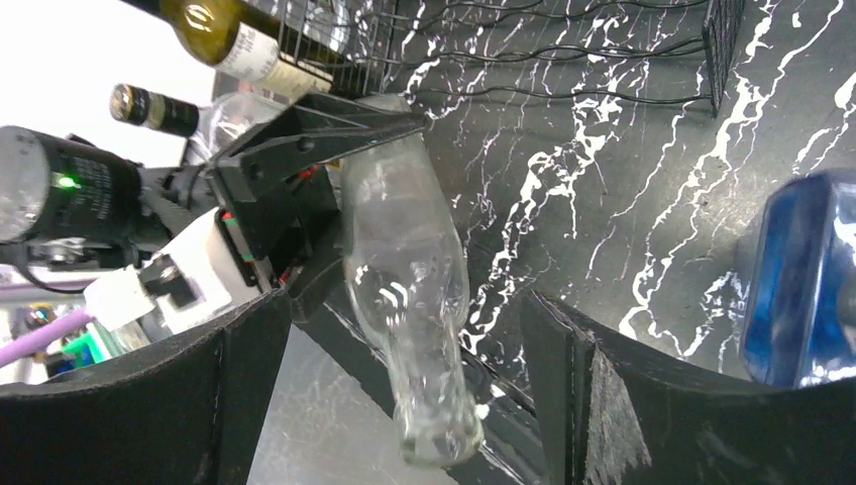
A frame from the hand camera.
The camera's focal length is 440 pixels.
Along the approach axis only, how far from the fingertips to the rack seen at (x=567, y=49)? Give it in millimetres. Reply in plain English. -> Along the tool axis, the rack seen at (x=567, y=49) sits beyond the tool tip by 330 millimetres.
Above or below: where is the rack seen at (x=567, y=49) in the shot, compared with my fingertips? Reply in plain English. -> In the shot, the rack seen at (x=567, y=49) is above the fingertips.
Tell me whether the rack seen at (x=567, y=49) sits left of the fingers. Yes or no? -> No.
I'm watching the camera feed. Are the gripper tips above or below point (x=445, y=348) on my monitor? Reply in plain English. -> In the shot, the gripper tips are above point (x=445, y=348).
